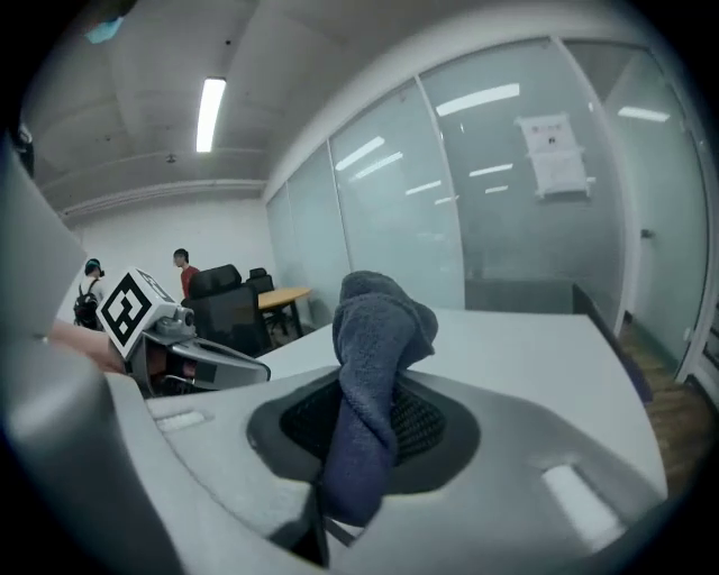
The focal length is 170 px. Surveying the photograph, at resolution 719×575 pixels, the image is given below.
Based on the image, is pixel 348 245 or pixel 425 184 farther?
pixel 348 245

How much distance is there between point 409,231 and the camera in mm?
1329

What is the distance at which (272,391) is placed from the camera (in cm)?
6.3

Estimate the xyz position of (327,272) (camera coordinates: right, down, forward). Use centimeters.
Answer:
(-44.8, -15.3, 220.3)

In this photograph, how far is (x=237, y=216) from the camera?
2973mm

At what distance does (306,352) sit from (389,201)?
1.338 m

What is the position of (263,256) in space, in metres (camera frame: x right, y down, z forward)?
(-2.133, -0.595, 3.382)

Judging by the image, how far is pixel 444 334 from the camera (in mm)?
511

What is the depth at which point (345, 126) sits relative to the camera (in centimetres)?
145.8

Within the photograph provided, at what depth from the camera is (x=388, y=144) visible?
4.046 ft

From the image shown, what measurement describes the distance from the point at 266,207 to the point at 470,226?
381.5 centimetres

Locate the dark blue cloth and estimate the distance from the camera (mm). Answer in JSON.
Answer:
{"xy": [378, 361], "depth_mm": 89}

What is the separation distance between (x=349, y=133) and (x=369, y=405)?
2152 mm

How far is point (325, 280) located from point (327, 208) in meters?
0.930

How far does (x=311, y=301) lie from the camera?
2.656 metres

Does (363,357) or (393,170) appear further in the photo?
(393,170)

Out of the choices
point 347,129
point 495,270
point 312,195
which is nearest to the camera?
point 495,270

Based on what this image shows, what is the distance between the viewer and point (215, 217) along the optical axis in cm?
265.8
